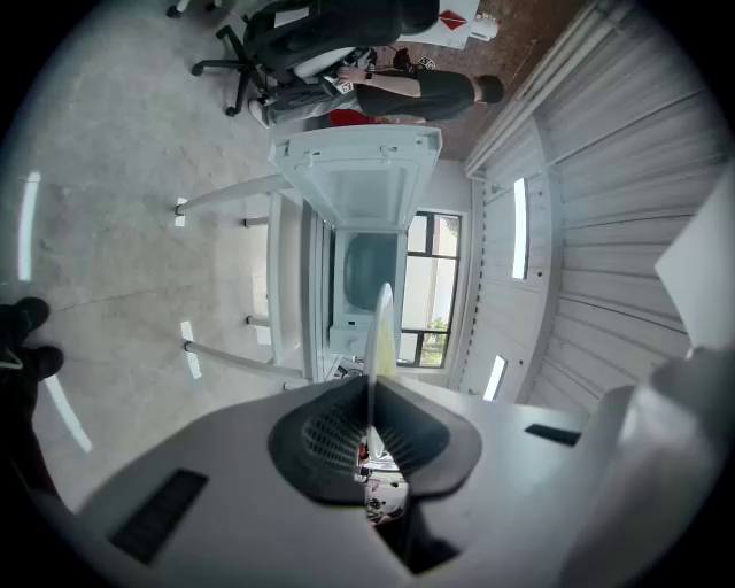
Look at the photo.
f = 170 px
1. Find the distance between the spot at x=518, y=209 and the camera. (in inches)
I'd estimate 55.7 inches.
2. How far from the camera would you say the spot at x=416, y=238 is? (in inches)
Approximately 126.0 inches.
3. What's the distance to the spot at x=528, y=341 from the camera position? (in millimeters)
Depth: 1583 millimeters.
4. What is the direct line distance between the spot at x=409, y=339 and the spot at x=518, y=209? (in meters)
It comes to 2.827 meters.
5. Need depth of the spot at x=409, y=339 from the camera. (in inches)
It's about 133.9 inches away.
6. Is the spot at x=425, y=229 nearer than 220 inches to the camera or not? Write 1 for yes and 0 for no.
1
